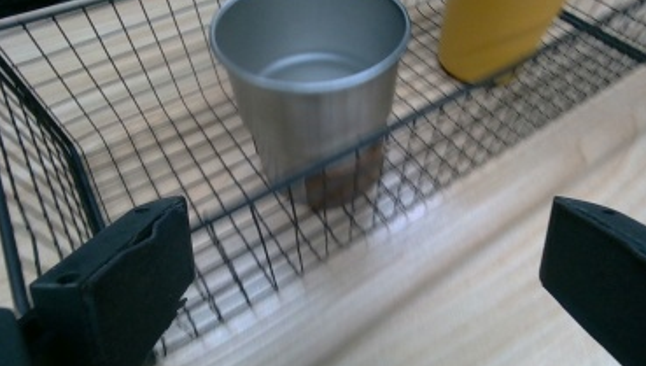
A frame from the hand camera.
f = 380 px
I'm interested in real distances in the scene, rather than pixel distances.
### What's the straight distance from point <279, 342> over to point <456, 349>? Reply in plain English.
That's roughly 3.0 inches.

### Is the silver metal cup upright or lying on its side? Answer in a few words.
It is upright

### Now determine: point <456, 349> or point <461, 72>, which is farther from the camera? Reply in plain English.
That would be point <461, 72>.

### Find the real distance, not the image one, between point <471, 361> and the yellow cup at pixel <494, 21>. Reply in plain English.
Just about 7.1 inches.

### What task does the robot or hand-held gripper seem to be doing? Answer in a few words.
Handling cups at a wire basket

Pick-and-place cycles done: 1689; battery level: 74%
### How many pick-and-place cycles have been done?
1689 pick-and-place cycles have been done.

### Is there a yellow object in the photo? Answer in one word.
Yes

